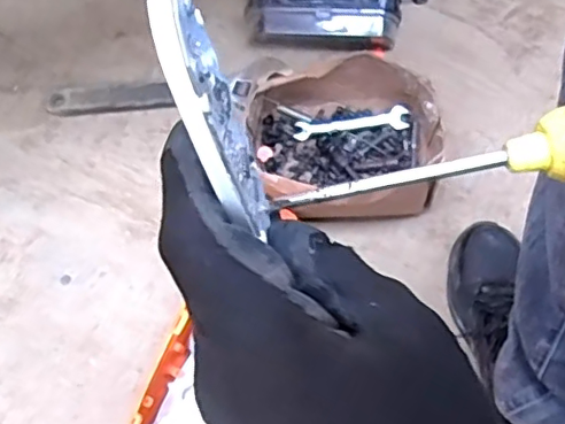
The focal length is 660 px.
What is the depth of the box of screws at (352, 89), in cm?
73.6
